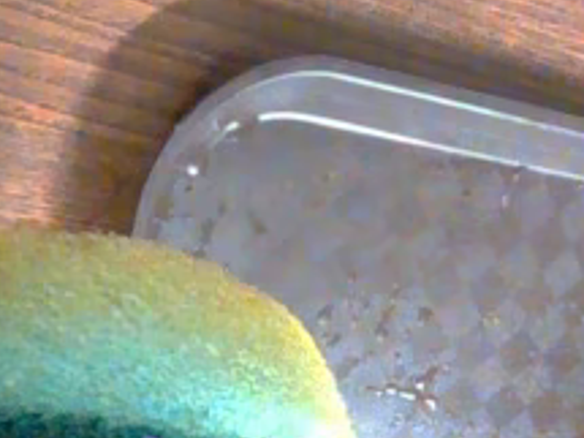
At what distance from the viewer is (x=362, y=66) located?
24.7 centimetres

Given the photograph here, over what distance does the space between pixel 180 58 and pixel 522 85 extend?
11.0 centimetres

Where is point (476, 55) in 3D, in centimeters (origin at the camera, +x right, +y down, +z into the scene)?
(5.0, -4.6, 27.8)

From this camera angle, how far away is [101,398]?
0.239ft

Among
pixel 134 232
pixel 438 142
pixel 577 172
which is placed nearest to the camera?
pixel 134 232

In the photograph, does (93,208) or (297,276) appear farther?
(297,276)

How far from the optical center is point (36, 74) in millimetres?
212

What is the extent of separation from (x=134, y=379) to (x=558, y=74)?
0.799ft

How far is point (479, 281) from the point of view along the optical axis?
0.951ft

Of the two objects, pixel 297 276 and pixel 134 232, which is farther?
pixel 297 276

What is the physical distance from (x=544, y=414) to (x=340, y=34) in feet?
0.477

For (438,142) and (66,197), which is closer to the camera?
(66,197)

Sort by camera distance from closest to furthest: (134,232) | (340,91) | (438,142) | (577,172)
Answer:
(134,232), (340,91), (438,142), (577,172)

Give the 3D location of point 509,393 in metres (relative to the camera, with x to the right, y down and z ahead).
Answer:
(0.067, 0.056, 0.303)

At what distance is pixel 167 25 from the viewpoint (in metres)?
0.228

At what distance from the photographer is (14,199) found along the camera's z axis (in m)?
0.214

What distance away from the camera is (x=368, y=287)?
0.269 metres

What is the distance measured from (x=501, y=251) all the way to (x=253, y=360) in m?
0.220

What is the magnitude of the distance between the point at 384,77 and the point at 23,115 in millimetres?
97

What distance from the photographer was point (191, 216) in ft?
0.778

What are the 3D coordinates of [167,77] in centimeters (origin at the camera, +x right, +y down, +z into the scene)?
(-3.3, -3.6, 23.0)

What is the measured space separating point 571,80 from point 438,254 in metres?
0.067

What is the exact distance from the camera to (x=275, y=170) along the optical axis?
24.8 cm
